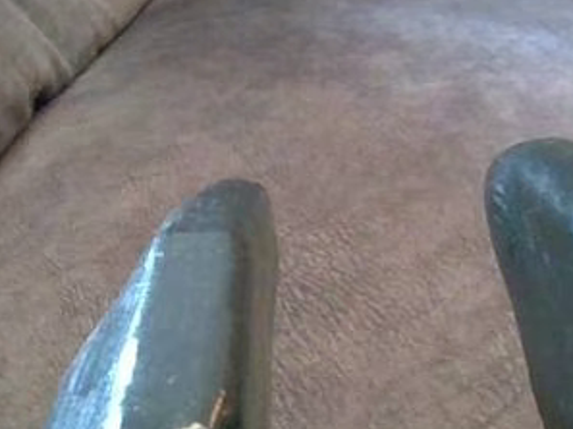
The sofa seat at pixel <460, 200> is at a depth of 0.299 m.
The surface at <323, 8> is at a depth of 0.471 m.
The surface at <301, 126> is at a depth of 0.339 m.
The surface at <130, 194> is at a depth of 0.308 m.
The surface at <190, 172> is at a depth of 0.315 m.
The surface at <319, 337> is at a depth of 0.261 m.
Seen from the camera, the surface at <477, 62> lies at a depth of 0.388 m.
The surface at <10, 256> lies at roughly 0.286 m from the camera.
